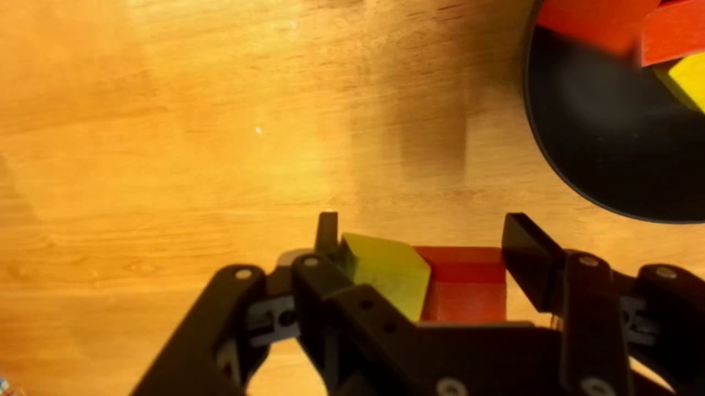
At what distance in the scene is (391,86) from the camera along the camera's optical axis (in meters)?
0.26

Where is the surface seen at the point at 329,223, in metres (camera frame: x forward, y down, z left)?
(0.148, 0.009, 0.009)

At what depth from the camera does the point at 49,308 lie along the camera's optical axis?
1.251ft

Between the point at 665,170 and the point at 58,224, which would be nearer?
the point at 665,170

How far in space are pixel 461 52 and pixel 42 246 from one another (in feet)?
1.22

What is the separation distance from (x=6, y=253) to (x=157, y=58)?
0.24 m

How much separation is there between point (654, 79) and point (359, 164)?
0.18 metres

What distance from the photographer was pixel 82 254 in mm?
348

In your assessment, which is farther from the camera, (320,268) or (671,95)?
(671,95)

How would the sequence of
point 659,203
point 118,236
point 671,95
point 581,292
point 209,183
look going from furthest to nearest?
point 118,236
point 209,183
point 671,95
point 659,203
point 581,292

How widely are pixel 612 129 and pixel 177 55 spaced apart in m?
0.28

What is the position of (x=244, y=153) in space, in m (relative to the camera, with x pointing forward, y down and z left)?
(0.289, -0.033, 0.079)

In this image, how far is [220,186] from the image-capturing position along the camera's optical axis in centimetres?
30.2

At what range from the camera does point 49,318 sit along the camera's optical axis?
0.39 metres

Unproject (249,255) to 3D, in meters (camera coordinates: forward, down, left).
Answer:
(0.327, 0.045, 0.085)

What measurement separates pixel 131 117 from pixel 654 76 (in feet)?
1.10

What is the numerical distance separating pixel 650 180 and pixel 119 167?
0.35m

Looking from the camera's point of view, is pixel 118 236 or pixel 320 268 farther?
pixel 118 236

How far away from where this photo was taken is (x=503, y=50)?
0.24 m

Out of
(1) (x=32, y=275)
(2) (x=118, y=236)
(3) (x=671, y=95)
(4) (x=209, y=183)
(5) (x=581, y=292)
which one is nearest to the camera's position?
(5) (x=581, y=292)

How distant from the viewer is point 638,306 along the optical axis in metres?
0.11

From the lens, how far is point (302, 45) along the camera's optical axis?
252 millimetres

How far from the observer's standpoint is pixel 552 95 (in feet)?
0.77
